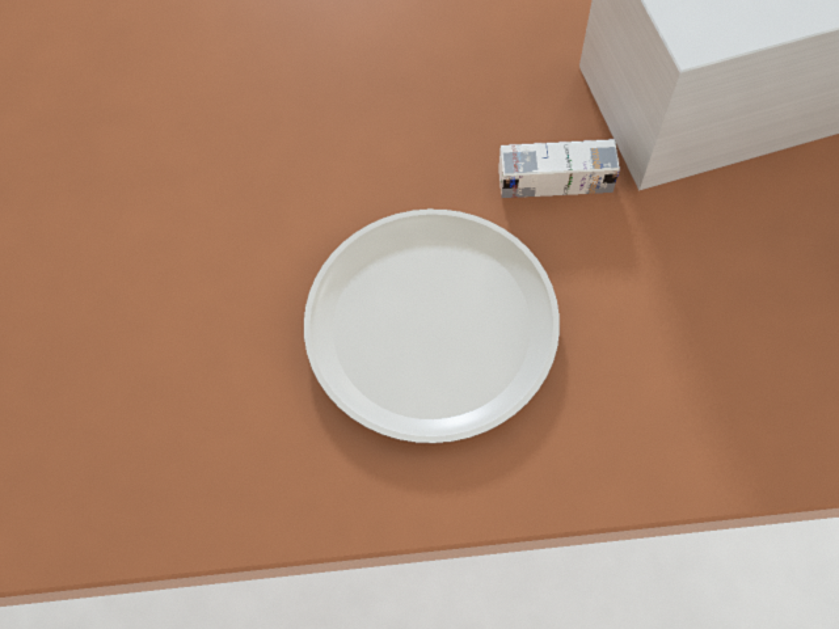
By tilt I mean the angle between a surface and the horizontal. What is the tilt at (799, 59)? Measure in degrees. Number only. 90
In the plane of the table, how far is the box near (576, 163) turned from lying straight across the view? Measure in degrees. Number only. 2
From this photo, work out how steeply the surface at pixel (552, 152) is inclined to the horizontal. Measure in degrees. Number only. 0
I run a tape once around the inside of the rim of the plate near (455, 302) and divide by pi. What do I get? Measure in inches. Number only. 5
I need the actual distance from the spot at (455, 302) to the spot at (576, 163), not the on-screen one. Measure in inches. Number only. 4
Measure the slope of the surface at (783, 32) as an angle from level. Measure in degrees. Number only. 0
